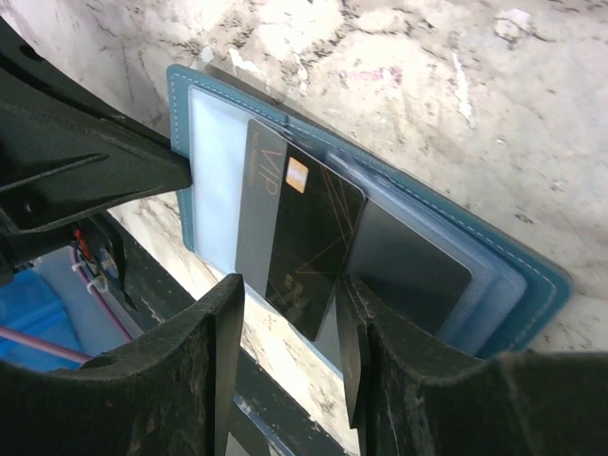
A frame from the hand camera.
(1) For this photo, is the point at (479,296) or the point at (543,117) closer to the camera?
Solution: the point at (543,117)
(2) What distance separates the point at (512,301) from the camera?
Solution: 108 mm
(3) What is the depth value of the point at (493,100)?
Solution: 99 mm
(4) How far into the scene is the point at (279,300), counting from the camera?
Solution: 186 mm
